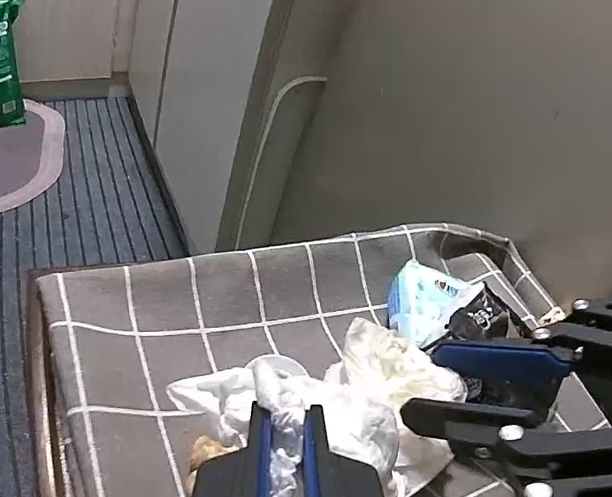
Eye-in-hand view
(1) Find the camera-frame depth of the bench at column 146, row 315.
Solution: 219 mm
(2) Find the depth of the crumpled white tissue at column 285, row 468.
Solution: 115 mm
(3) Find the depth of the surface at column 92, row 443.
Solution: 155 mm
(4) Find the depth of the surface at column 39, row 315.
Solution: 196 mm
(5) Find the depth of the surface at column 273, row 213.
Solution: 701 mm
